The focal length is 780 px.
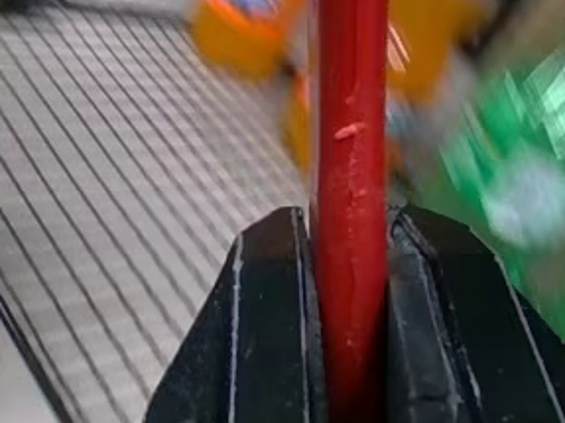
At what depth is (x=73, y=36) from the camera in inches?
15.75

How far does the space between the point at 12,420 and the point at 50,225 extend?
86mm

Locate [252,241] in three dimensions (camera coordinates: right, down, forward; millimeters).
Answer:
(-3, 3, 83)

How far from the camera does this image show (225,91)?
1.427ft

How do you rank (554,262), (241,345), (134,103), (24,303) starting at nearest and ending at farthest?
(241,345) → (24,303) → (554,262) → (134,103)

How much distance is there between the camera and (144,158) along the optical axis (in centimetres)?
34.5

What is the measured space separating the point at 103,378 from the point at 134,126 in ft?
0.50

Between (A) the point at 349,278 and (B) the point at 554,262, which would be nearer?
(A) the point at 349,278

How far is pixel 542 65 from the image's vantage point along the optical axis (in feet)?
0.94

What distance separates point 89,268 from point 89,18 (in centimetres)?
20.1

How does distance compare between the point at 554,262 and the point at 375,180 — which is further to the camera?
the point at 554,262

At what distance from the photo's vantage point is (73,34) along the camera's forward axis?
15.83 inches

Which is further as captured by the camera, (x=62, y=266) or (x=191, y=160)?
(x=191, y=160)

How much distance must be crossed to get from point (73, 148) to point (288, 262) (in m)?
0.26

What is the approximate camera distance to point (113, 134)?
0.35 metres

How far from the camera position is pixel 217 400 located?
0.217 ft

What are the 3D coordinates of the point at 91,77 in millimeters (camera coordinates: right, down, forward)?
(-94, -66, 377)

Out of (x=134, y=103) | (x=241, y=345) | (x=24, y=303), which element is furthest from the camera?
(x=134, y=103)

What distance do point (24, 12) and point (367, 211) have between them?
367 mm

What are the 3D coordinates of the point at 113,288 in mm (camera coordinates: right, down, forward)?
(-59, 27, 272)

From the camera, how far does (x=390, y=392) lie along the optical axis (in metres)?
0.07

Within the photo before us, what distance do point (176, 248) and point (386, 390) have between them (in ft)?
0.77

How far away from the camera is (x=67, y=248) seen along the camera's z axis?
27.6 cm
